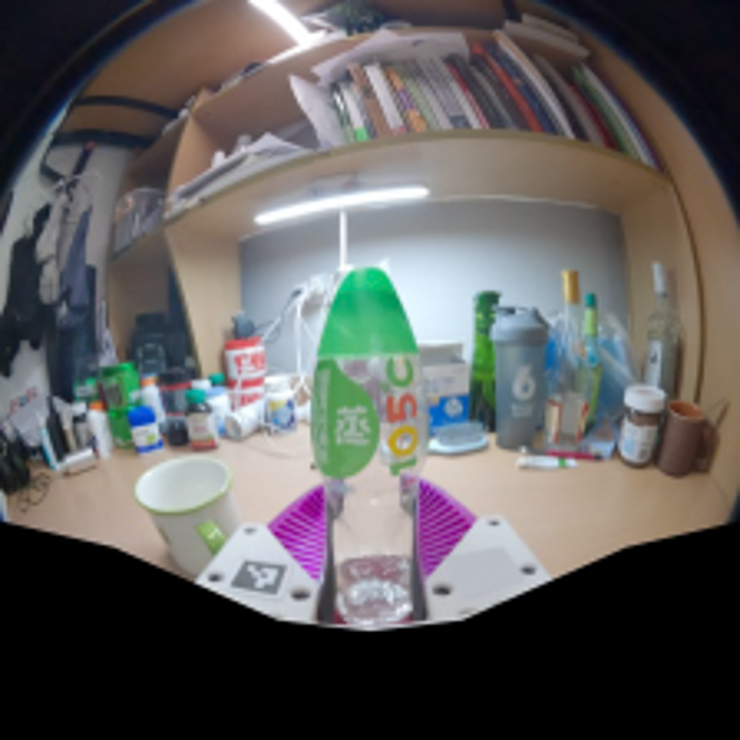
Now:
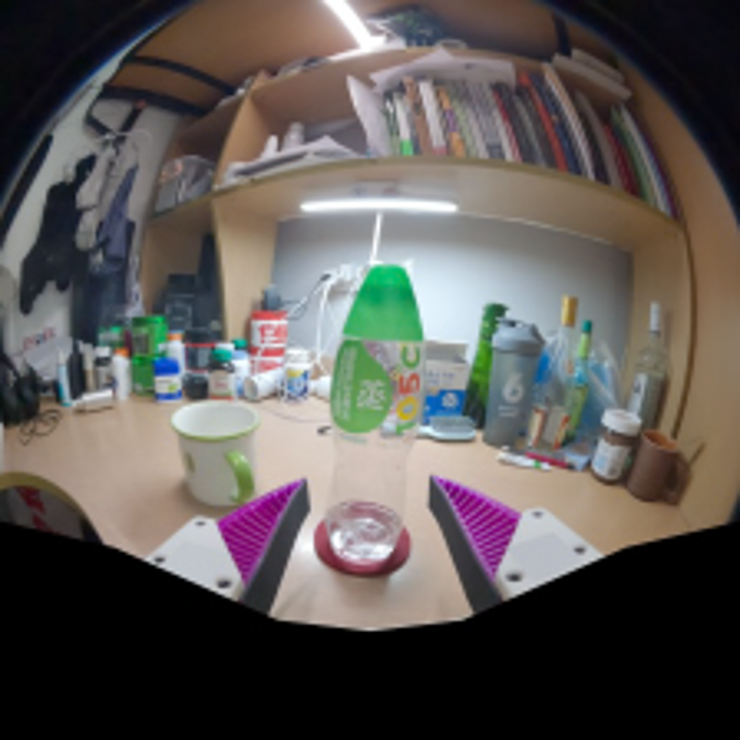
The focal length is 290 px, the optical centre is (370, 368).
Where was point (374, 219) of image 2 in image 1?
[338, 220]
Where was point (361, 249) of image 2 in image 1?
[331, 256]
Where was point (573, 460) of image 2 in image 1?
[598, 450]
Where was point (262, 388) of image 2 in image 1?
[245, 425]
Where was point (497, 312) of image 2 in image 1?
[490, 300]
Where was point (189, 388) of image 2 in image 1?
[170, 434]
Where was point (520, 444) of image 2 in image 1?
[538, 442]
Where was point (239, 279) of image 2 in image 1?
[206, 309]
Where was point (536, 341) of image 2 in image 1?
[540, 327]
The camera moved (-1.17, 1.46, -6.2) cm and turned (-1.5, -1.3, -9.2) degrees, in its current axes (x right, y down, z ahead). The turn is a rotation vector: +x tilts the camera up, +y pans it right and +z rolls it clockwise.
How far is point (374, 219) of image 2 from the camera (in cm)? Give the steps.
Same point in image 1: (338, 220)
Lens distortion: too large to triangulate
Depth ≈ 71.0 cm
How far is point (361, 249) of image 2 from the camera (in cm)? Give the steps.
Same point in image 1: (331, 256)
Lens distortion: too large to triangulate
Depth ≈ 73.5 cm
